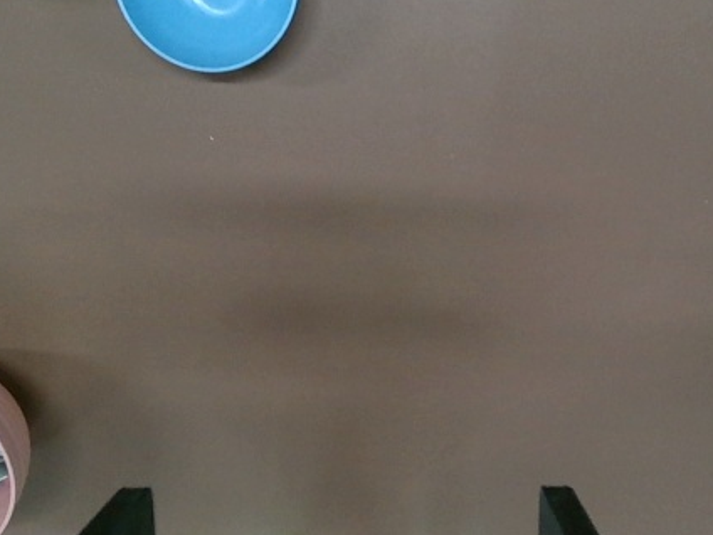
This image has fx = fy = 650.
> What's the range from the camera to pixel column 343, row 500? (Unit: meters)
Approximately 0.67 meters.
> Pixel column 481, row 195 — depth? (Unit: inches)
The camera is 22 inches from pixel column 481, row 195.
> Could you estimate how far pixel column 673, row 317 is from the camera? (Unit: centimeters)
Estimated at 60 centimeters.
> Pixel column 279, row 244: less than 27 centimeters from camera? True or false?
false
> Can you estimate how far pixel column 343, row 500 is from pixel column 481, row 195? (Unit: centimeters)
My estimate is 34 centimeters.
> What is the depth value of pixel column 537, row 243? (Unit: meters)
Its depth is about 0.58 meters.
